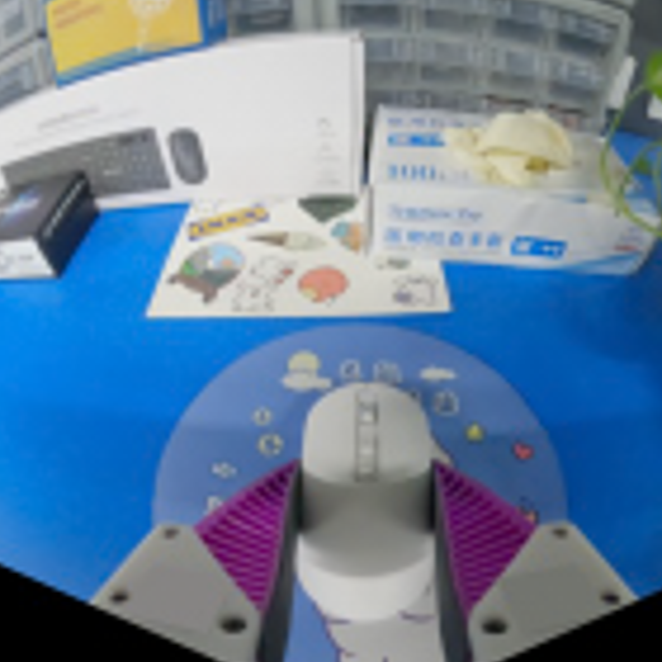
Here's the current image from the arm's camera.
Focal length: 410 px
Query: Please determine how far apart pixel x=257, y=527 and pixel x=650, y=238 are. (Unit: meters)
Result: 0.311 meters
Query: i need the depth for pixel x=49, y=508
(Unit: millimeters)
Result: 191 millimeters
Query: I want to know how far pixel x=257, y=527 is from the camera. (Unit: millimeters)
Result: 110 millimeters
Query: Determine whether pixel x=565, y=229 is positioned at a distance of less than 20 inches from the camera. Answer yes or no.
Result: Yes
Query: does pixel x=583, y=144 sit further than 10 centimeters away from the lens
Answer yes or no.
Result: Yes
